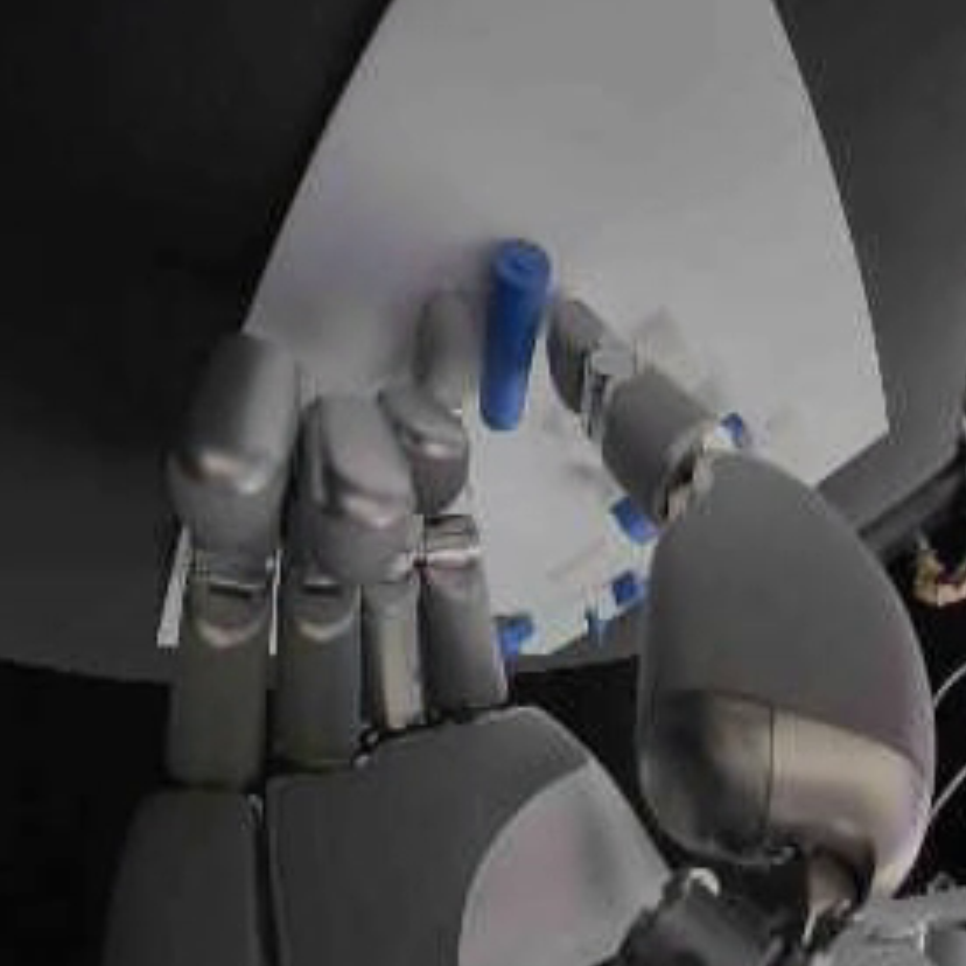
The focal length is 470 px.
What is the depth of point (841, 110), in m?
0.099
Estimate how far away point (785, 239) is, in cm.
13.1
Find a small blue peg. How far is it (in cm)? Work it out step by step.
Position in the image: (516, 337)
Edges: (511, 429), (520, 240)
Size in the image = √((520 − 511)² + (429 − 240)²) = 189 px
Actual size ≈ 5.1 cm
Distance = focal length × actual size ÷ size in the image = 470 × 5.1 ÷ 189 = 12.7 cm
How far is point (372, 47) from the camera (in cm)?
7.6
